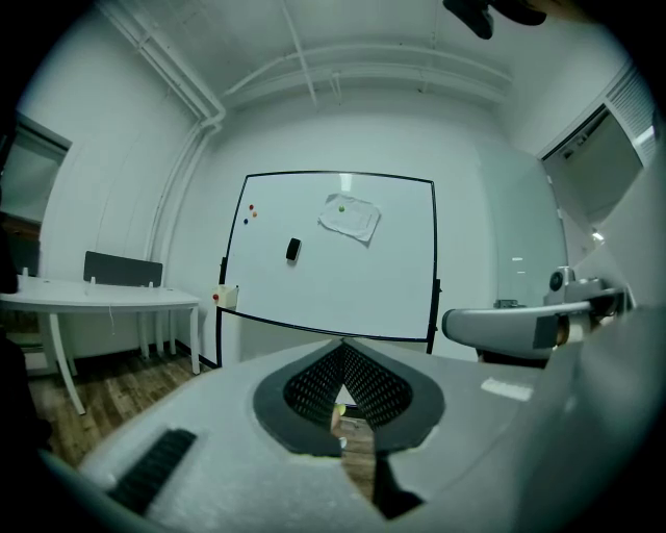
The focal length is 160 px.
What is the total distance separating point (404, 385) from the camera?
0.057 m

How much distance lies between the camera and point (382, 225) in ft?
2.594

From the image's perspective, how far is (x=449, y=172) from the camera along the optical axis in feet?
3.360

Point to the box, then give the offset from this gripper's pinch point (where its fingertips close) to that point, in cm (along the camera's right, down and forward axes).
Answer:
(225, 296), offset (-60.7, 11.6, 62.4)

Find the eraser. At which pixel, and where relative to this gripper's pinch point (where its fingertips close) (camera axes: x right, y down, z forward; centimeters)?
(293, 250), offset (-22.8, -12.8, 67.9)

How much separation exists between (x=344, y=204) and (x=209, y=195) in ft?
5.525

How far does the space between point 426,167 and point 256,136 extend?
1887mm

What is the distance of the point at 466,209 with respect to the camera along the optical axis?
3.135ft

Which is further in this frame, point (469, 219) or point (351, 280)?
point (469, 219)

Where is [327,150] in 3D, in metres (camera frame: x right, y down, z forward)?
(-0.087, -1.052, 1.257)

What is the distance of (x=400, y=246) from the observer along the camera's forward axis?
0.770 metres

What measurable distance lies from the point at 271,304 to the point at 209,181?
5.971 ft

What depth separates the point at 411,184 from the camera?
31.51 inches

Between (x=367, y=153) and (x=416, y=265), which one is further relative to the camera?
(x=367, y=153)

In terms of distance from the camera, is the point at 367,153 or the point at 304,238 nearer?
the point at 304,238

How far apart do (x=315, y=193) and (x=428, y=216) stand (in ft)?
2.104

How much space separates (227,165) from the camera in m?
1.455

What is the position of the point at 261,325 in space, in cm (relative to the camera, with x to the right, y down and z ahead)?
(-59.2, 48.0, 112.9)

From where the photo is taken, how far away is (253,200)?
88.5 centimetres
